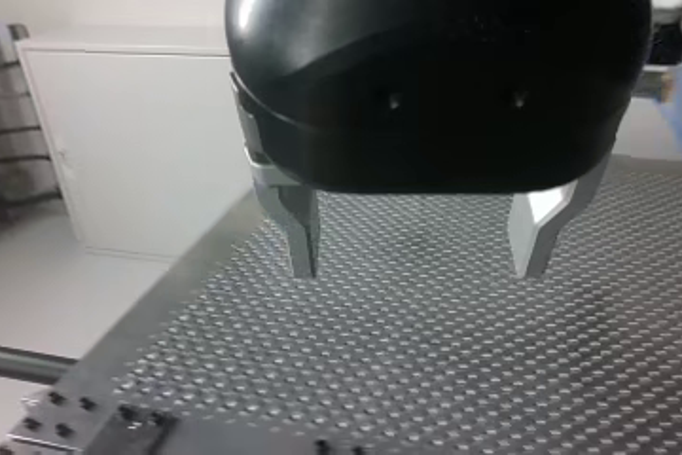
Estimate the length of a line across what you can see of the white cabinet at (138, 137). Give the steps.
True size ~ 73.8 cm
Edge pixels: (117, 27), (161, 256)
Size in the image = sqrt((161 - 117)**2 + (256 - 27)**2) = 233 px
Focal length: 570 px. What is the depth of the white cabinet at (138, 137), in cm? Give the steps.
Depth = focal length * true size / size in the image = 570 * 73.8 / 233 = 180.5 cm
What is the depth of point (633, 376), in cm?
52.4
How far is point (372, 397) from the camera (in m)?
0.50
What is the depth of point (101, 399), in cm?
50.3
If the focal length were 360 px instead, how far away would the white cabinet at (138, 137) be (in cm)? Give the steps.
Depth = focal length * true size / size in the image = 360 * 73.8 / 233 = 114.0 cm
